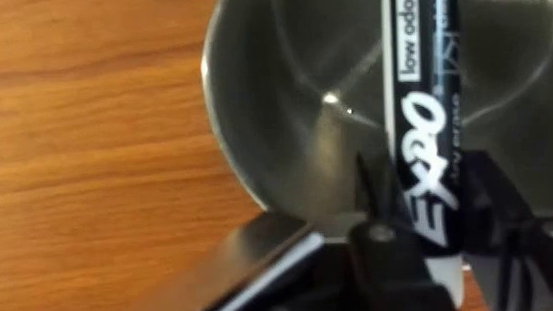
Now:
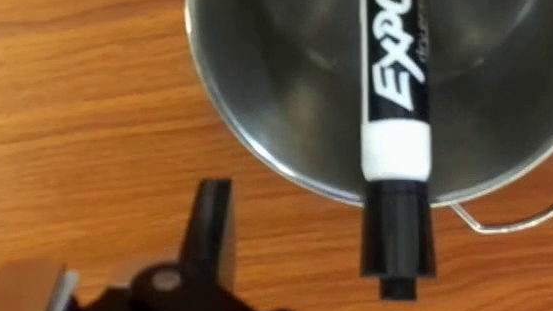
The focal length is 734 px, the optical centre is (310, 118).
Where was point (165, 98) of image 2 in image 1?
[179, 147]
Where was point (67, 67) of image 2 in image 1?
[80, 116]
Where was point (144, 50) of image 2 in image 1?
[158, 99]
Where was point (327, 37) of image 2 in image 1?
[342, 84]
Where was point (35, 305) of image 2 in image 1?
on the gripper
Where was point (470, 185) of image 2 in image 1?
hidden
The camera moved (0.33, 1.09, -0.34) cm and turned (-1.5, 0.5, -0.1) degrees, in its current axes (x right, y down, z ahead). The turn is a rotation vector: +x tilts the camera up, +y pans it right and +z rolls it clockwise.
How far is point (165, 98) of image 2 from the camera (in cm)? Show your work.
In image 1: (179, 147)
Lens distortion: small
With the camera's turn undone = (179, 147) rotated by (1.5, -0.5, 0.1) degrees = (172, 128)
Shift in y = 128 - 98 = 30 px
Pixels from centre = 128 - 118 = 10 px
Depth = (focal length × move down - pixels from centre × move ahead) / shift = (734 × 1.09 - 10 × (-0.34)) / 30 = (800.06 - (-3.4)) / 30 = 803.46 / 30 = 26.8 cm
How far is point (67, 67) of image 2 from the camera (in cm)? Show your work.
In image 1: (80, 116)
Lens distortion: small
With the camera's turn undone = (80, 116) rotated by (1.5, -0.5, 0.1) degrees = (73, 96)
Shift in y = 96 - 67 = 29 px
Pixels from centre = 96 - 118 = -22 px
Depth = (focal length × move down - pixels from centre × move ahead) / shift = (734 × 1.09 - (-22) × (-0.34)) / 29 = (800.06 - 7.48) / 29 = 792.58 / 29 = 27.3 cm
